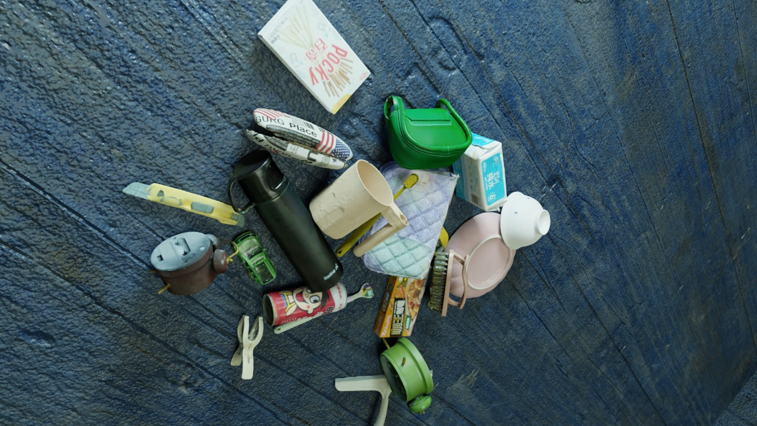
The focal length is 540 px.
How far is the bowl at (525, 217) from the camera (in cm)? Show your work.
Edge pixels: (516, 191), (516, 250)
True span parallel to the image plane ≈ 11.7 cm
Span in pixels = 250 − 191 = 59 px
Distance from the camera = focal length × true span ÷ span in pixels = 540 × 11.7 ÷ 59 = 107.1 cm
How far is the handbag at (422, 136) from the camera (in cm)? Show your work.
Edge pixels: (387, 131), (471, 131)
True span parallel to the image plane ≈ 13.5 cm
Span in pixels = 471 − 387 = 84 px
Distance from the camera = focal length × true span ÷ span in pixels = 540 × 13.5 ÷ 84 = 86.8 cm
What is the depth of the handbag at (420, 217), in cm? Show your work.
Edge pixels: (420, 170), (397, 276)
True span parallel to the image plane ≈ 18.5 cm
Span in pixels = √((420 − 397)² + (276 − 170)²) = 108 px
Distance from the camera = focal length × true span ÷ span in pixels = 540 × 18.5 ÷ 108 = 92.5 cm
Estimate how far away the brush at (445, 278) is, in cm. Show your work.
Edge pixels: (452, 249), (444, 316)
True span parallel to the image plane ≈ 12.7 cm
Span in pixels = √((452 − 444)² + (316 − 249)²) = 67 px
Distance from the camera = focal length × true span ÷ span in pixels = 540 × 12.7 ÷ 67 = 102.4 cm
